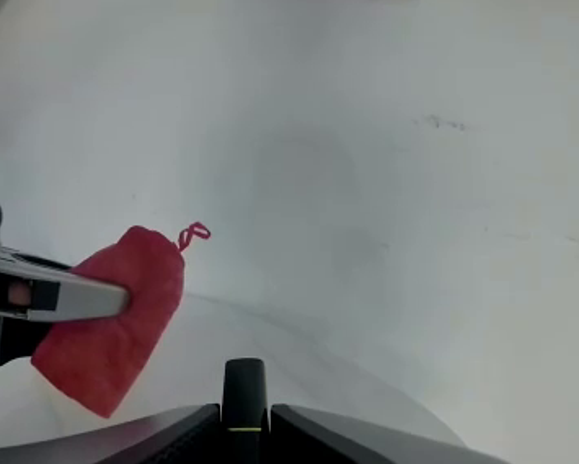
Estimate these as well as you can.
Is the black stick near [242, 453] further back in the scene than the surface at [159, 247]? no
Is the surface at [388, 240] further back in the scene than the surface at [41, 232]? no
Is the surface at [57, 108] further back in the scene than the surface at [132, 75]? yes
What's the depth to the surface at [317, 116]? 14.5 in
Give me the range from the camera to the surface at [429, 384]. 15.5 in
